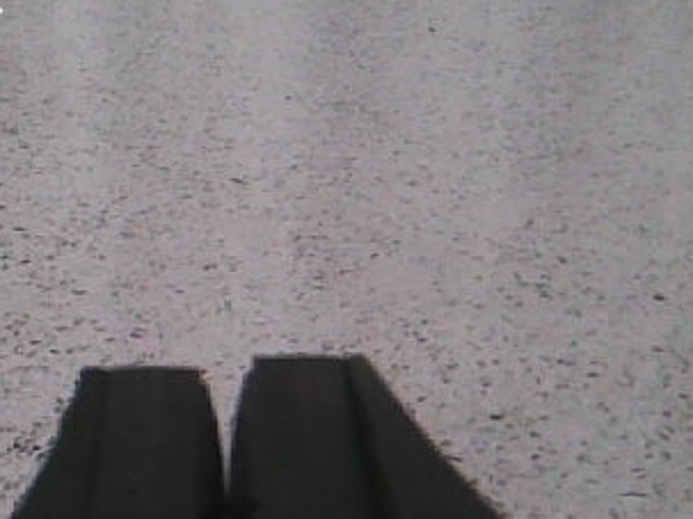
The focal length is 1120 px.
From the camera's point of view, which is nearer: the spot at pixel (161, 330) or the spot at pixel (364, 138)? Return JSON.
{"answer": "spot at pixel (161, 330)"}
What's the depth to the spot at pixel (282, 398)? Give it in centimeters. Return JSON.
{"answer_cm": 10}
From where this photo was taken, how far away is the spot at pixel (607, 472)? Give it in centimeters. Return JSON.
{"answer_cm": 27}
